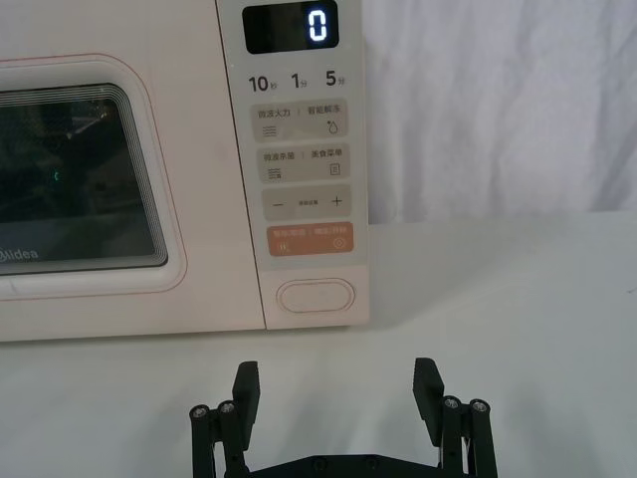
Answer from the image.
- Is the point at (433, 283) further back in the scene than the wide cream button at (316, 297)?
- yep
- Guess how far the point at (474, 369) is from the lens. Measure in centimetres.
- 27.4 centimetres, roughly.
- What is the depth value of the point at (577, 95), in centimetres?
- 51.2 centimetres or so.
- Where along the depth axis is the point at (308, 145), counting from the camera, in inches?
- The depth is 9.7 inches.
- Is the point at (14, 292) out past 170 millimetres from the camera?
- yep
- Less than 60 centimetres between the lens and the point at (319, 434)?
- yep
